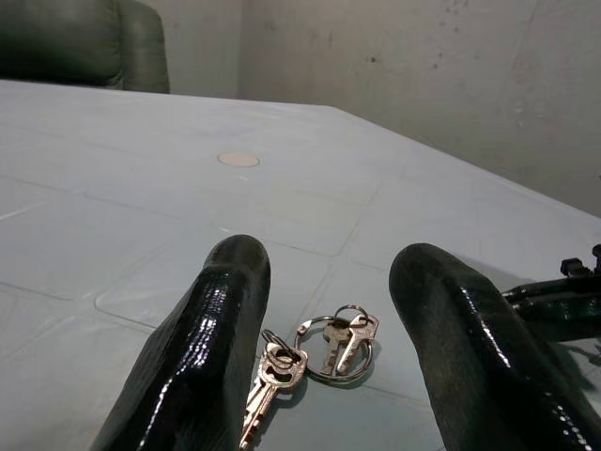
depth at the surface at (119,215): 28.9 cm
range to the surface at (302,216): 34.2 cm
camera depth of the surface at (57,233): 25.4 cm
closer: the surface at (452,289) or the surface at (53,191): the surface at (452,289)
